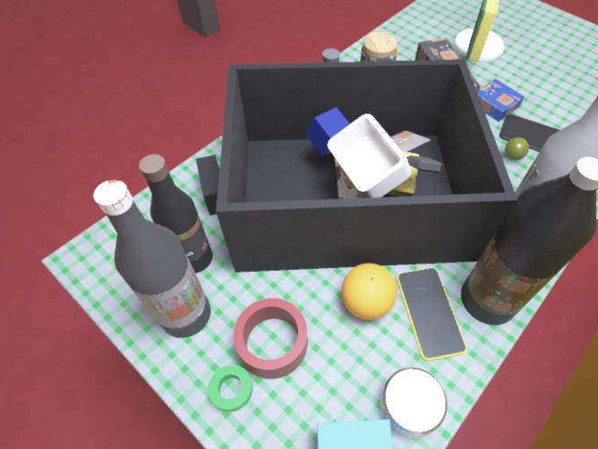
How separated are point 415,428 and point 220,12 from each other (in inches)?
98.15

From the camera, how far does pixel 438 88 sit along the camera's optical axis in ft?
2.554

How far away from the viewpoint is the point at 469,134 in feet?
2.307

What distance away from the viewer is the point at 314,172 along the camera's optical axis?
2.722ft

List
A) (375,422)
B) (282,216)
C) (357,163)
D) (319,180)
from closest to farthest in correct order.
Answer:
(375,422) < (282,216) < (357,163) < (319,180)

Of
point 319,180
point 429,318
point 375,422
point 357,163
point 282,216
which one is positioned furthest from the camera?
point 319,180

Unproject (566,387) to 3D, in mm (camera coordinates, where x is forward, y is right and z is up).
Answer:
(1329, 828, -502)

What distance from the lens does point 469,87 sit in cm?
70.3

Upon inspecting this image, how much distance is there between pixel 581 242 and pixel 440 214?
179 millimetres

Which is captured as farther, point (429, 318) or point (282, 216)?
point (429, 318)

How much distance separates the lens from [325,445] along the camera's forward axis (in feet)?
1.706

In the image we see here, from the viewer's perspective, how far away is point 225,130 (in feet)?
2.168

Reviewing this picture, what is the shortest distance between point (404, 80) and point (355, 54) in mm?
306

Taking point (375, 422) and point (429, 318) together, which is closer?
point (375, 422)

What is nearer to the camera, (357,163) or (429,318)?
(429,318)

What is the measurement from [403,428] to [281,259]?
292mm

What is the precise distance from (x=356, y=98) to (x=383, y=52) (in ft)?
0.363

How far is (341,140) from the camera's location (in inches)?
27.72

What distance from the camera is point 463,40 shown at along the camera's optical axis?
1029mm

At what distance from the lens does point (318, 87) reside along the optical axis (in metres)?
0.772

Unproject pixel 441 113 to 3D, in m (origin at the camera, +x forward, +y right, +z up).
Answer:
(0.828, 0.271, 0.211)

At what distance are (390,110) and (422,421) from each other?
0.533 m

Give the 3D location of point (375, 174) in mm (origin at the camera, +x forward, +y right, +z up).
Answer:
(685, 119, 79)
